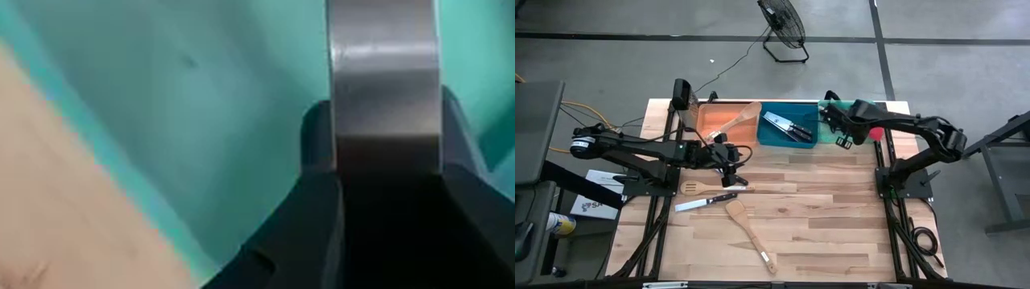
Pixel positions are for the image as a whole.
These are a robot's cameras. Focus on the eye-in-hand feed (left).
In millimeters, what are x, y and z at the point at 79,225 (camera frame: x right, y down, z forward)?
(-56, 25, 220)

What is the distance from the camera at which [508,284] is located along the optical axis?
0.222ft

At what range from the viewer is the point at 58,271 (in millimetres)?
222

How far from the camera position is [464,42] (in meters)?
0.27

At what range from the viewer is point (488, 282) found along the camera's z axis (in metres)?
0.07

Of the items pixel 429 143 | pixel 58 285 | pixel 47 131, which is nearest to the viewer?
pixel 429 143

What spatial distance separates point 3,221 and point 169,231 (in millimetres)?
54

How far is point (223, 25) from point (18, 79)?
0.07 m

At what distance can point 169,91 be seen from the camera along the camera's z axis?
21.6 cm

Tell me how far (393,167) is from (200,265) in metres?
0.16

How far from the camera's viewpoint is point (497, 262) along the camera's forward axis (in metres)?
0.07

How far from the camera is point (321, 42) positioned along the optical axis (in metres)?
0.24

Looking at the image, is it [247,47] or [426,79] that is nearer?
[426,79]

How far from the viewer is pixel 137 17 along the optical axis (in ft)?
0.67

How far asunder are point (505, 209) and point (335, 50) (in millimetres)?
34

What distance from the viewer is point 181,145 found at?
0.739 feet

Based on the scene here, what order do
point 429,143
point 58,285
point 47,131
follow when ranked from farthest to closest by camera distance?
point 58,285, point 47,131, point 429,143

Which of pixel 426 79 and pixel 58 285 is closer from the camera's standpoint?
pixel 426 79

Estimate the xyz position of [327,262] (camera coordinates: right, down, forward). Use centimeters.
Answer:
(0.8, 1.3, 7.3)

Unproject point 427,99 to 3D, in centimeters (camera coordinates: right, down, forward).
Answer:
(2.6, -0.7, 9.6)

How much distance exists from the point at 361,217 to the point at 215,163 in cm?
14.0

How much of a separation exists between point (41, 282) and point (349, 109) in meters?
0.15
